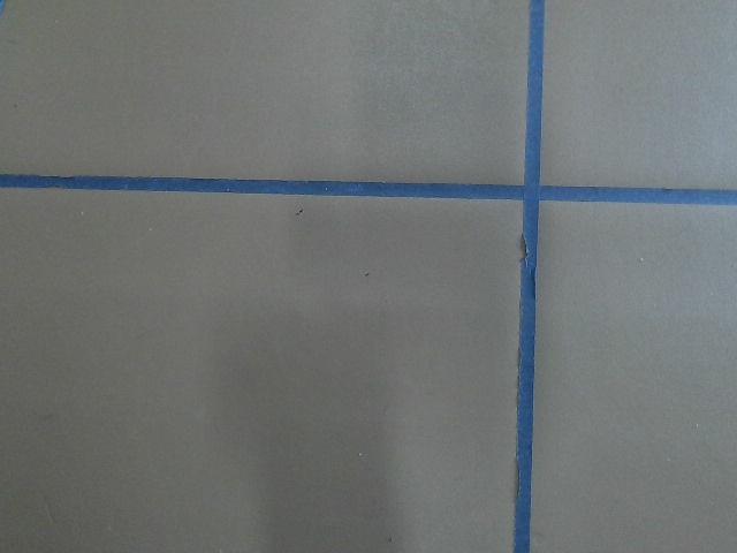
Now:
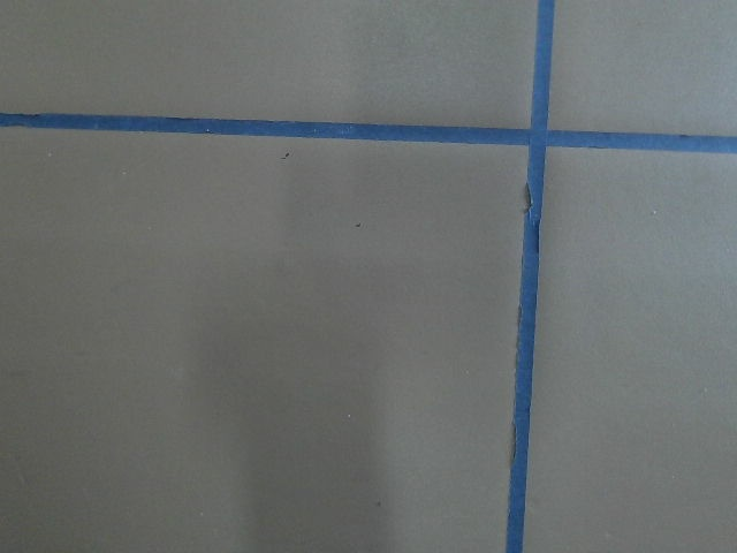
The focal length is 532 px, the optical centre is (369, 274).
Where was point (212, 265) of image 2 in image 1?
[231, 313]
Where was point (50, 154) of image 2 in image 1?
[82, 213]
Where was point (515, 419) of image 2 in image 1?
[518, 457]
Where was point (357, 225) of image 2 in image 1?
[366, 274]
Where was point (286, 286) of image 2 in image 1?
[300, 332]
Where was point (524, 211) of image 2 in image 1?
[521, 260]
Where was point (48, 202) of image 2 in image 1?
[80, 256]
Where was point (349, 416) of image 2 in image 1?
[361, 455]
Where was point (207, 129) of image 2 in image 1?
[227, 188]
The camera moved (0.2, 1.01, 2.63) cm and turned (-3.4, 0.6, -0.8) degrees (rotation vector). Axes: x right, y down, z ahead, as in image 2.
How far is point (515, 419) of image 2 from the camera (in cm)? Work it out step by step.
Same point in image 1: (518, 457)
Lens distortion: small
Without the rotation = (518, 457) rotated by (3.4, -0.6, 0.8) degrees = (507, 424)
Parallax in x = 507 - 515 = -8 px, too small to triangulate
Depth by eye ≈ 33.2 cm
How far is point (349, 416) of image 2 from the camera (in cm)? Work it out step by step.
Same point in image 1: (361, 455)
Lens distortion: small
Without the rotation = (361, 455) rotated by (3.4, -0.6, 0.8) degrees = (353, 420)
Parallax in x = 353 - 349 = 4 px, too small to triangulate
Depth by eye ≈ 34.0 cm
